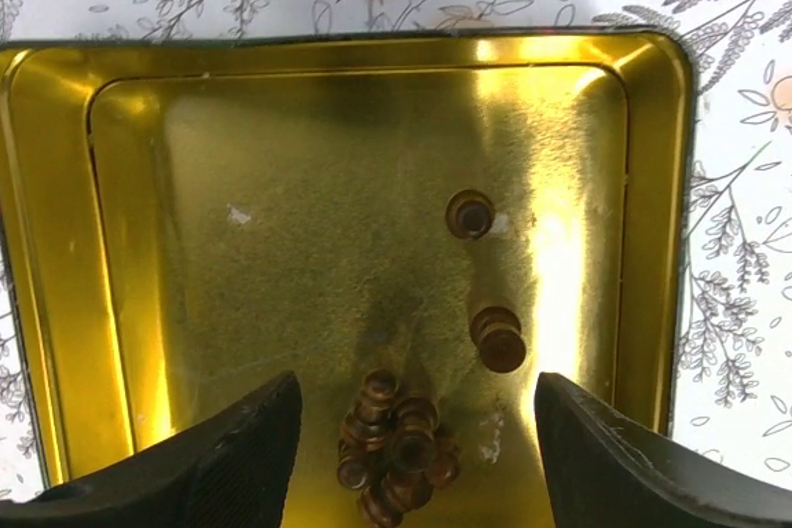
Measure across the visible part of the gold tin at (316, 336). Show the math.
Actual size ≈ 16.9 cm
Opposite edges: (23, 342), (674, 330)
Size in the image = sqrt((674 - 23)^2 + (342 - 330)^2) = 651 px
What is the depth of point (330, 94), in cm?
18.4
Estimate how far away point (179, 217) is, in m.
0.193
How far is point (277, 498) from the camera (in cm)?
12.2
